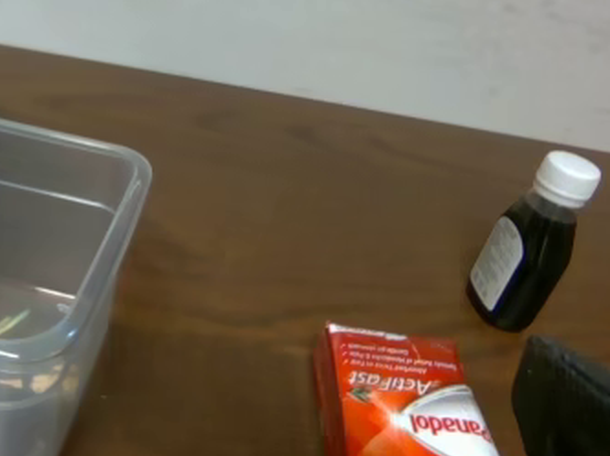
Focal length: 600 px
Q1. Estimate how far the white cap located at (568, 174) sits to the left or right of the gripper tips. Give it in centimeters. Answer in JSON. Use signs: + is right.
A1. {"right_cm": 19.1}

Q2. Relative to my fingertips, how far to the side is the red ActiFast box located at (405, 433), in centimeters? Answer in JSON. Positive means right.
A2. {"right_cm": 7.7}

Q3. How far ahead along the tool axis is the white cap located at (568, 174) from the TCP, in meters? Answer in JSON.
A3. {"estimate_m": 0.224}

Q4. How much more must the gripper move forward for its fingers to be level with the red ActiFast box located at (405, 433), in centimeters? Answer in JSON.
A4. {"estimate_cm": 10.7}

